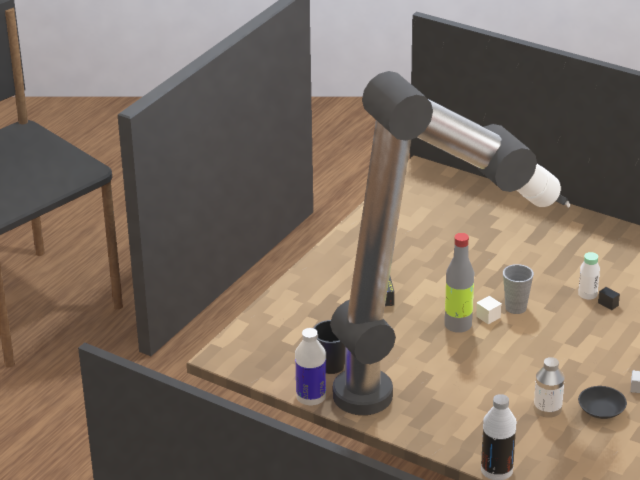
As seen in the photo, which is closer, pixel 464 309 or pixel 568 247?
pixel 464 309

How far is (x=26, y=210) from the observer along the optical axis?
4593 mm

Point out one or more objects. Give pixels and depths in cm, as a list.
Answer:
- cup [517, 287]: 375.7 cm

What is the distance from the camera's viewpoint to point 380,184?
3.27m

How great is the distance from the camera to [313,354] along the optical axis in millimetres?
3495

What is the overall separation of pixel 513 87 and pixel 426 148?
332 millimetres

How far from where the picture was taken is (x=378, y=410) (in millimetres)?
3530

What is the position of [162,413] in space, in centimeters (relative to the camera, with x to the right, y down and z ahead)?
(-29.9, 32.9, 328.4)

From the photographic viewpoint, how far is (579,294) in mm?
3859

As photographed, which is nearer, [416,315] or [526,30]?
[416,315]

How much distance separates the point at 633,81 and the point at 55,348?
1.85m

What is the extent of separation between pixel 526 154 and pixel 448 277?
0.48 m

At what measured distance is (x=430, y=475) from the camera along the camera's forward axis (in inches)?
173.10

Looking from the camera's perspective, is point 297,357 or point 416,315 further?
point 416,315

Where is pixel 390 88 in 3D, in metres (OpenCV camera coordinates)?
(0.130, -0.279, 3.192)

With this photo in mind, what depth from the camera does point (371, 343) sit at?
343.7 centimetres

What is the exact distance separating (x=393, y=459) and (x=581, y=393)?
39.47 inches

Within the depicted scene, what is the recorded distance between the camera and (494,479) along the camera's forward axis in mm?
3366
